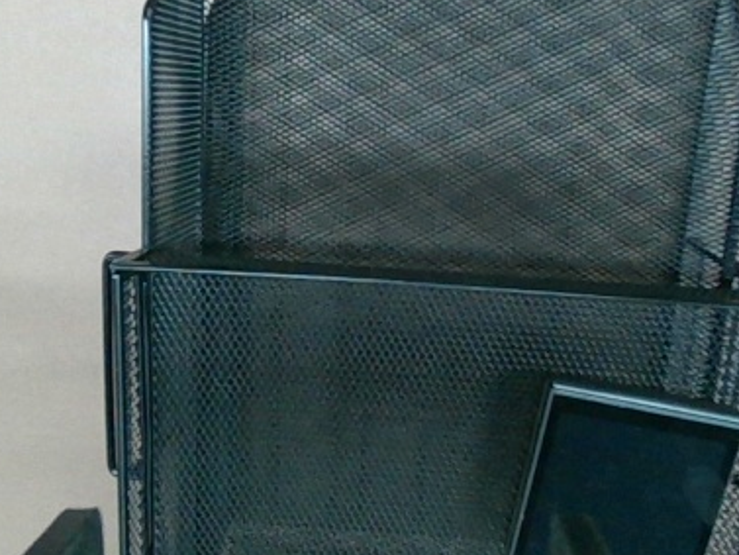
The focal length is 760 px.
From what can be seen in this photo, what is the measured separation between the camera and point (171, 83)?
0.964 feet

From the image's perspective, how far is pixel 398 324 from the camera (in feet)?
1.354

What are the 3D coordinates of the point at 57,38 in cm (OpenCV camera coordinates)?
(-16.2, -12.4, 39.2)

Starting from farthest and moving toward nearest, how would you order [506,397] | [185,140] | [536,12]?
[506,397] > [536,12] > [185,140]

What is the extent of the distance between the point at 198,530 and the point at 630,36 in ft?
1.102

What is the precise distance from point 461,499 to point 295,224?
183 millimetres

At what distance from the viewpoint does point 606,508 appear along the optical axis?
0.282 metres

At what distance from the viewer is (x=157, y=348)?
0.950ft

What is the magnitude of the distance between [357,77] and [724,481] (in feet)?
0.817

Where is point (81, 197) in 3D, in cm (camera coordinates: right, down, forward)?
(-15.5, -4.4, 41.0)

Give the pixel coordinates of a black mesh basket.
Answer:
(477,273)

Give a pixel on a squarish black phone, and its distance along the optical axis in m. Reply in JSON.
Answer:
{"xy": [628, 489], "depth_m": 0.280}

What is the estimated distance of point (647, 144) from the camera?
0.387 m

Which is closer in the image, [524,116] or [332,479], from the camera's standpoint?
[524,116]

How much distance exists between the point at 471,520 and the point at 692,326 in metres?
0.165

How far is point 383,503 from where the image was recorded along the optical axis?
43.8cm

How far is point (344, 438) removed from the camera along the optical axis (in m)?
0.429

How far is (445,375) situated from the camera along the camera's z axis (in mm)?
418
